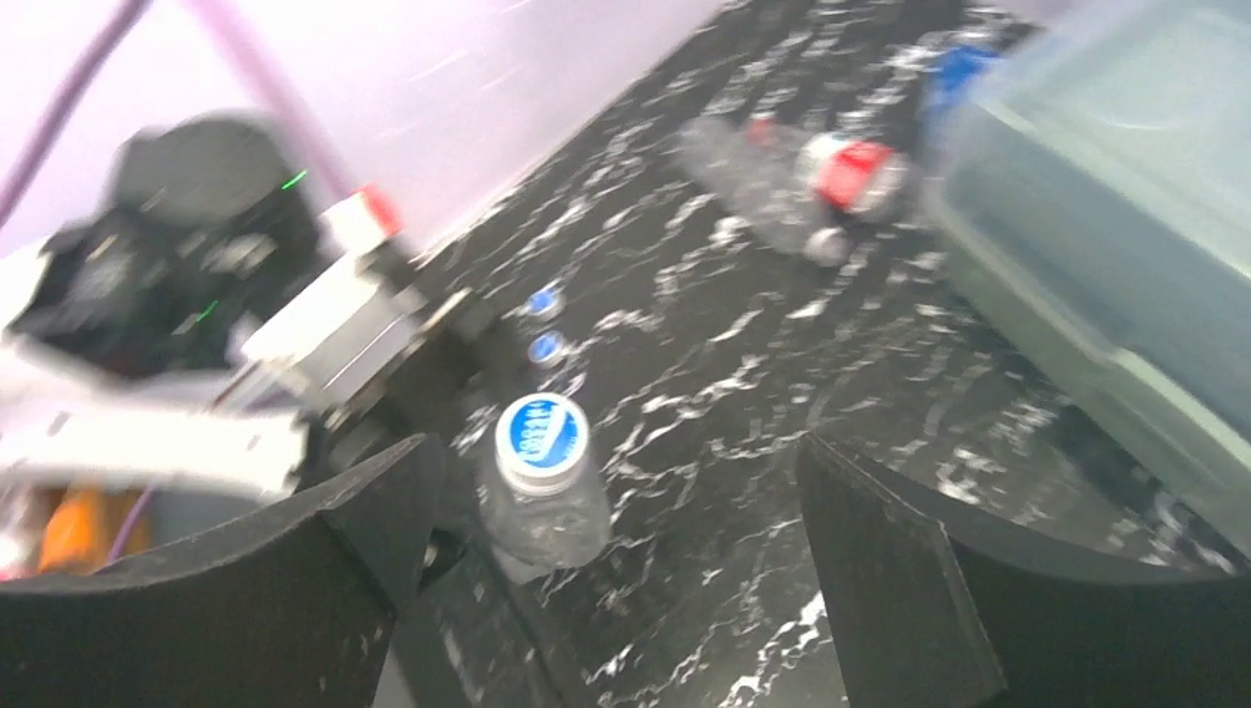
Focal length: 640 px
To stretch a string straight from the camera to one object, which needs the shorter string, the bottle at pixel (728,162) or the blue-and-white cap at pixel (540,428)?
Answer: The blue-and-white cap.
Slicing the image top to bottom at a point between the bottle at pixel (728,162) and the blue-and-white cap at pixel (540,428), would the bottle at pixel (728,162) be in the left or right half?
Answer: Right.
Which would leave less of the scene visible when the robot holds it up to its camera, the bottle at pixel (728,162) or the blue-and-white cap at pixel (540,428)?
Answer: The bottle.
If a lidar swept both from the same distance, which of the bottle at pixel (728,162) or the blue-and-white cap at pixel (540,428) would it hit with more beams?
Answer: The bottle.
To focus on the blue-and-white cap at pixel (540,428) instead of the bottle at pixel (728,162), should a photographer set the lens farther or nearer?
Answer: Nearer.
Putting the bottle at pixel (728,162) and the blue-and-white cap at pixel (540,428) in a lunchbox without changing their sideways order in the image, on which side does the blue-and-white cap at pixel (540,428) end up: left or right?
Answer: Left.
